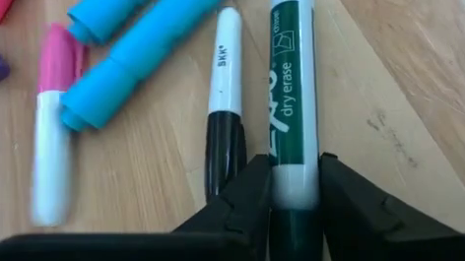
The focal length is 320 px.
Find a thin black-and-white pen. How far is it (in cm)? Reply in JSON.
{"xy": [227, 97], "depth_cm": 11.5}
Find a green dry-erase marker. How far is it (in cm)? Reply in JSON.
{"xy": [292, 83], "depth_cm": 10.7}
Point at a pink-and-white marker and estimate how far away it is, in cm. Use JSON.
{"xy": [52, 127], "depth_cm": 12.2}
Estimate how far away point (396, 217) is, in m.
0.065
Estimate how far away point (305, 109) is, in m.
0.104
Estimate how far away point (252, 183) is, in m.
0.082
